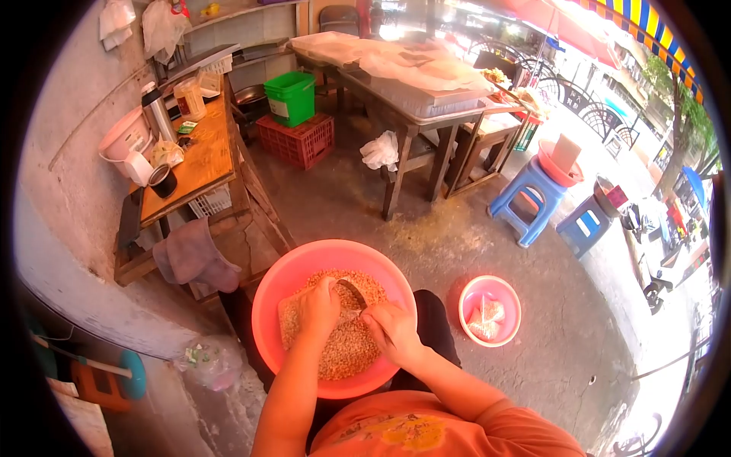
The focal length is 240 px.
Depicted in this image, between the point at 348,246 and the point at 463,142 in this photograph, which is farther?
the point at 463,142

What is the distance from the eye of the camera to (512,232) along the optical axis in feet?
3.844

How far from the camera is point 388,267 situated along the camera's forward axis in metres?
0.481

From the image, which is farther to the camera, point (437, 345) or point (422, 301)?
point (422, 301)

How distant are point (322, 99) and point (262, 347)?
211.4 centimetres

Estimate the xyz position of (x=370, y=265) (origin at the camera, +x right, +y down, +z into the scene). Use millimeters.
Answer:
(-2, 80, 519)

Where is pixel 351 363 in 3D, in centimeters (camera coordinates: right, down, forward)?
(-4.0, 28.3, 43.9)

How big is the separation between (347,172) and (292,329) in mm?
1036

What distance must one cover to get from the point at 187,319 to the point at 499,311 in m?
1.203

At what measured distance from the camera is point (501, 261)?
1079mm

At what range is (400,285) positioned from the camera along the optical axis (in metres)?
0.467

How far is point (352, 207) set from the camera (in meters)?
1.192

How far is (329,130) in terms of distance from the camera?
4.260ft

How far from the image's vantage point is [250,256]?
984 mm

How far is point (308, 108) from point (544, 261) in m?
1.629

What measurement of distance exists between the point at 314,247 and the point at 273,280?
0.115 meters

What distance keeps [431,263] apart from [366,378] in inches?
29.02

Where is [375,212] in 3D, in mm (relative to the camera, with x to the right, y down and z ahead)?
(25, -87, 1189)

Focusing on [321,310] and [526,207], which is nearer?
[321,310]

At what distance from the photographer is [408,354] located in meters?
0.317

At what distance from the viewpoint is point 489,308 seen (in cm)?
87.7

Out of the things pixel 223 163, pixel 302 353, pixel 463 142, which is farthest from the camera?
pixel 463 142

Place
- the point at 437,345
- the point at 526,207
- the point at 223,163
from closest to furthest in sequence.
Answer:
the point at 223,163 → the point at 437,345 → the point at 526,207
